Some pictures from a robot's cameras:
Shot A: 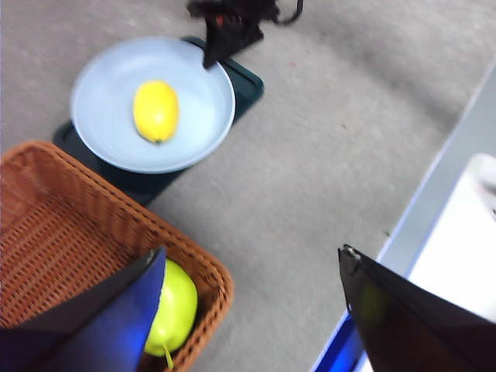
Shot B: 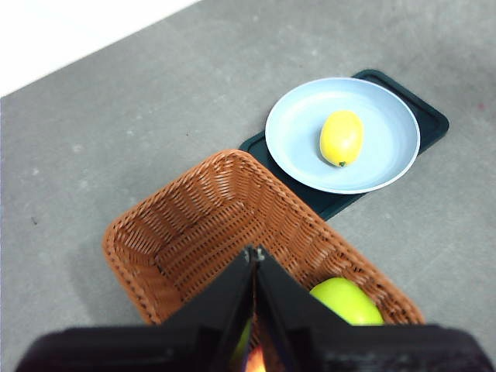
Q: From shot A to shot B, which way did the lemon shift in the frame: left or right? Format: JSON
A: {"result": "right"}
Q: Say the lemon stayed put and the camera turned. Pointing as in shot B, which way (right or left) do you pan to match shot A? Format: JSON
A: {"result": "right"}
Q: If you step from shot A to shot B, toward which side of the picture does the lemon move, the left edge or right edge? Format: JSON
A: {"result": "right edge"}
